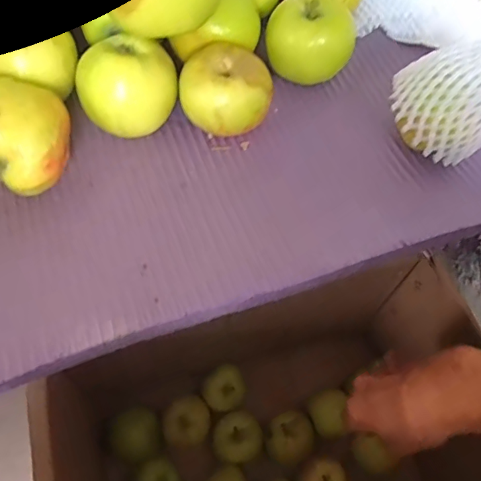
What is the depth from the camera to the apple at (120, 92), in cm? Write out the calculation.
Opposite edges: (126, 34), (126, 138)
True size across the line of sight: about 6.8 cm
Apparent size = 138 - 34 = 104 px
Focal length: about 490 px
Depth = focal length * true size / apparent size = 490 * 6.8 / 104 = 32.0 cm
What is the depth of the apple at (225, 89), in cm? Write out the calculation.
Opposite edges: (178, 89), (273, 89)
True size across the line of sight: about 6.3 cm
Apparent size = 273 - 178 = 95 px
Depth = focal length * true size / apparent size = 490 * 6.3 / 95 = 32.5 cm
